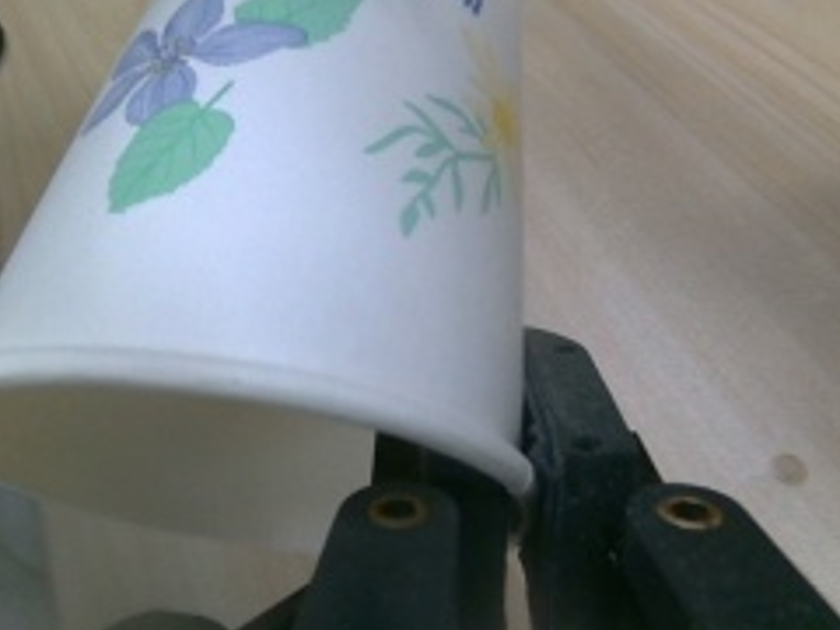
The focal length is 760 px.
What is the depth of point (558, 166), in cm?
20.2
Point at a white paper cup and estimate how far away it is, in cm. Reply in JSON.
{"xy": [253, 309], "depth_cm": 6.7}
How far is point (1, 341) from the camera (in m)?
0.070
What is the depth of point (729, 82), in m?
0.201
